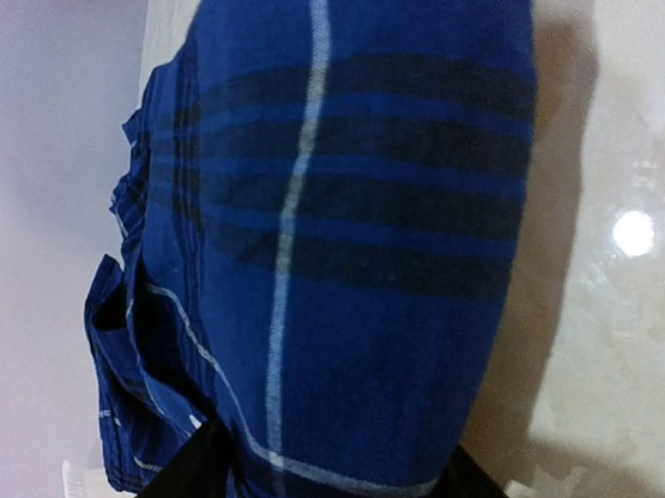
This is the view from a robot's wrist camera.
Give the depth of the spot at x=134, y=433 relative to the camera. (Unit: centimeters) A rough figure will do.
19 centimeters
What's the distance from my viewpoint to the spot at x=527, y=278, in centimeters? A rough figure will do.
7 centimeters
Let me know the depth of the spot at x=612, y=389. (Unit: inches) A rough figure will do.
2 inches
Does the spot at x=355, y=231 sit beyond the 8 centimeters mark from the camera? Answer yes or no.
no
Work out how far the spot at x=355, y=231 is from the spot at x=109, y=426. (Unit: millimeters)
218 millimeters
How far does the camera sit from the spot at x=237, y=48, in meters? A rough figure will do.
0.06 meters
